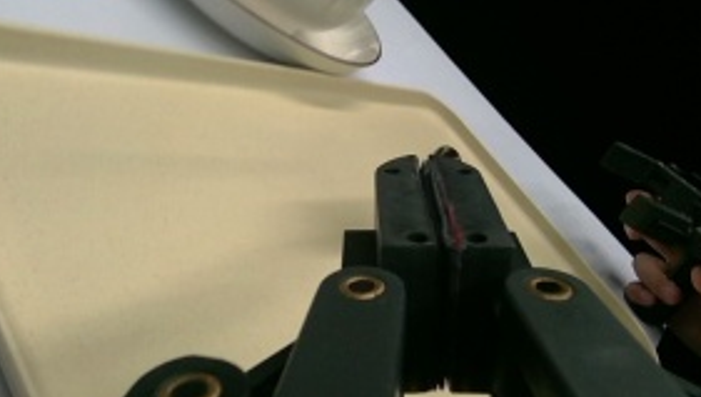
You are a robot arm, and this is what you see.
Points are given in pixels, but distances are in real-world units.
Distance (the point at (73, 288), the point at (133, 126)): 81 mm
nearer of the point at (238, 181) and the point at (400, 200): the point at (400, 200)
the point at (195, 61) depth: 257 mm
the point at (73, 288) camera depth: 156 mm
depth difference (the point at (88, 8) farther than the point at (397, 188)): 156 mm
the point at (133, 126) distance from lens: 216 mm
